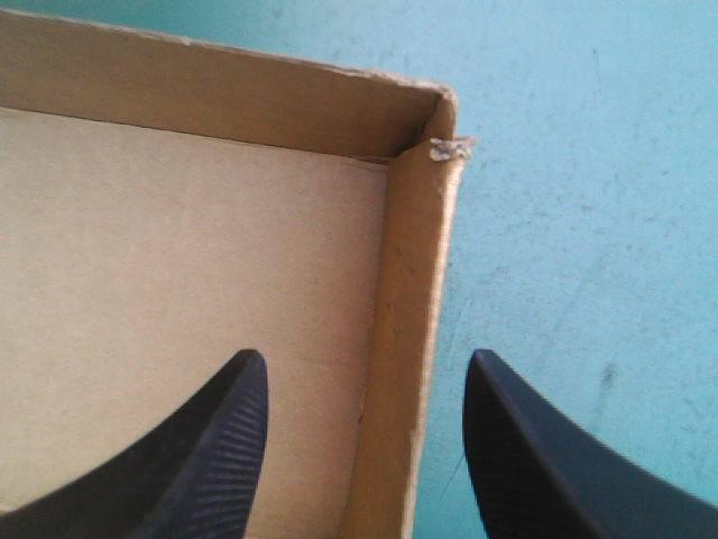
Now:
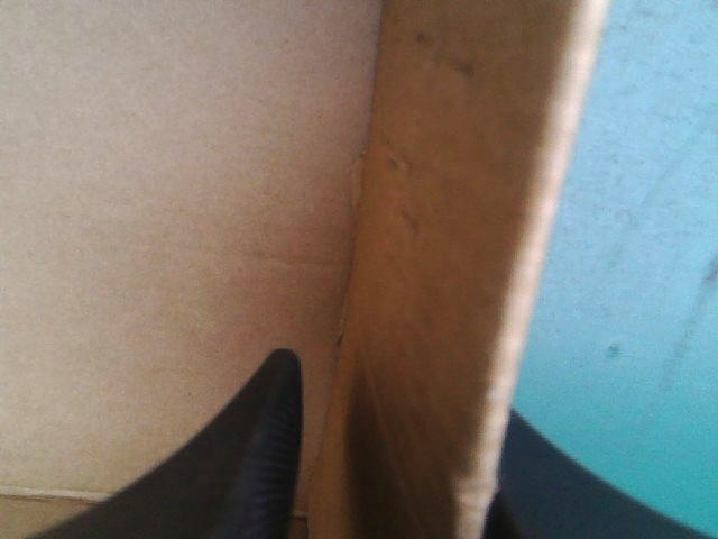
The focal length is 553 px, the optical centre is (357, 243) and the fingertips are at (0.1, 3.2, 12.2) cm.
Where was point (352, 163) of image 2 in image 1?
[368, 302]
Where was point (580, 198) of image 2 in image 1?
[512, 325]
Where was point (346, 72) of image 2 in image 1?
[364, 249]
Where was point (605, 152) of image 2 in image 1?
[525, 296]
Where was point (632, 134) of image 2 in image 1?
[541, 285]
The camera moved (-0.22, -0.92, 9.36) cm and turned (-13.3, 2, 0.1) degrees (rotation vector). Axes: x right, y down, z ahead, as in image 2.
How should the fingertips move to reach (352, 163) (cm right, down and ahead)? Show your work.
Match in image 1: (368, 302)
Lens distortion: small
Without the rotation = (368, 302) rotated by (13.3, -2, -0.1) degrees = (349, 173)
Disparity in y = 173 - 163 = 10 px
Pixels from centre = 173 - 243 = -70 px
Depth = (focal length · move down - pixels from centre · move ahead) / disparity = (553 · (-0.92) - (-70) · 9.36) / 10 = (-508.76 - (-655.2)) / 10 = 146.44 / 10 = 14.6 cm
Right of the camera = (x - centre x) · depth / focal length = (352 - 357) · 14.6 / 553 = -0.1 cm
Down from the camera = (y - centre y) · depth / focal length = (163 - 243) · 14.6 / 553 = -2.1 cm
Offset = (right, down, depth) - fingertips = (-0.1, -2.1, 14.6) - (0.1, 3.2, 12.2) = (-0.2, -5.3, 2.4) cm
Would closing now pinch that exact spot? no
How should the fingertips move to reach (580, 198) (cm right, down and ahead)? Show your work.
Match in image 1: (512, 325)
Lens distortion: small
Without the rotation = (512, 325) rotated by (13.3, -2, -0.1) degrees = (490, 196)
Disparity in x = 490 - 580 = -90 px
Pixels from centre = 490 - 357 = 133 px
Depth = (focal length · move right - pixels from centre · move ahead) / disparity = (553 · (-0.22) - 133 · 9.36) / (-90) = (-121.66 - 1244.88) / (-90) = -1366.54 / (-90) = 15.2 cm
Right of the camera = (x - centre x) · depth / focal length = (580 - 357) · 15.2 / 553 = 6.1 cm
Down from the camera = (y - centre y) · depth / focal length = (198 - 243) · 15.2 / 553 = -1.2 cm
Offset = (right, down, depth) - fingertips = (6.1, -1.2, 15.2) - (0.1, 3.2, 12.2) = (6.0, -4.4, 3.0) cm
Would closing now pinch that exact spot? no
